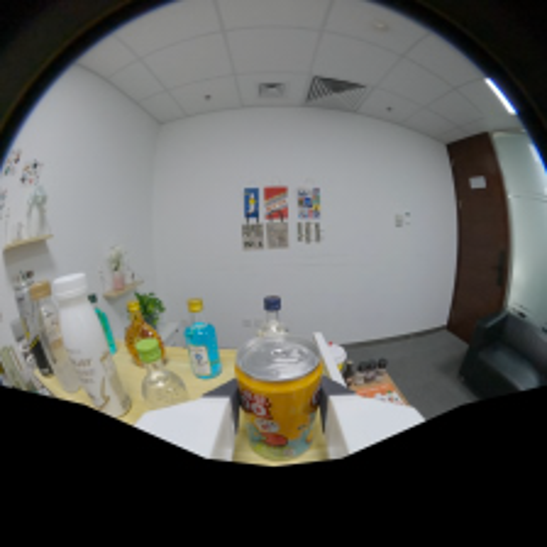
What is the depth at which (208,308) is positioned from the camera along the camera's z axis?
1998mm

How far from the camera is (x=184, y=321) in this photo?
78.61 inches

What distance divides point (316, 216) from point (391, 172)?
39.50 inches

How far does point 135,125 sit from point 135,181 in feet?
1.89

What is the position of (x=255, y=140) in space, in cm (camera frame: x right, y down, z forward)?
(-17.3, -126.6, 171.3)

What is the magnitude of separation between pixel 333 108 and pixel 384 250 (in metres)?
1.58

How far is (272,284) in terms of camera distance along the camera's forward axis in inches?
77.50

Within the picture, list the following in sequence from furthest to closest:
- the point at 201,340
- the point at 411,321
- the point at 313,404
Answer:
1. the point at 411,321
2. the point at 201,340
3. the point at 313,404

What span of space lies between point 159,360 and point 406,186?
2464 millimetres

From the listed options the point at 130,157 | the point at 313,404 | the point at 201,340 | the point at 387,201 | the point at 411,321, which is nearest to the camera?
the point at 313,404

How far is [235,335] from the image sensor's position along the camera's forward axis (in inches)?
81.08

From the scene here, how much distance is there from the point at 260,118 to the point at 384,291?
2.17 m

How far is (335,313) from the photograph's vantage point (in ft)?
6.70

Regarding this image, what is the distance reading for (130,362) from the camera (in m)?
0.24

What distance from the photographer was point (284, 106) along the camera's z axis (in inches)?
64.15

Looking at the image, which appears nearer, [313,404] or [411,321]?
[313,404]

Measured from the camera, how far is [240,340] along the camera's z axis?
2072 millimetres

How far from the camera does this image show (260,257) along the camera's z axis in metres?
1.92

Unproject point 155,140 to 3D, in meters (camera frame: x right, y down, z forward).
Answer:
(-1.236, -1.407, 1.623)

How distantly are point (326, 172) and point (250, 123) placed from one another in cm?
88.5

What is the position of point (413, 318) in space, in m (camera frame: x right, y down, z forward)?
(1.658, 0.517, 2.091)

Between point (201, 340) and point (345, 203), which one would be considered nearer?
point (201, 340)

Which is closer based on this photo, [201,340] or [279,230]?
[201,340]
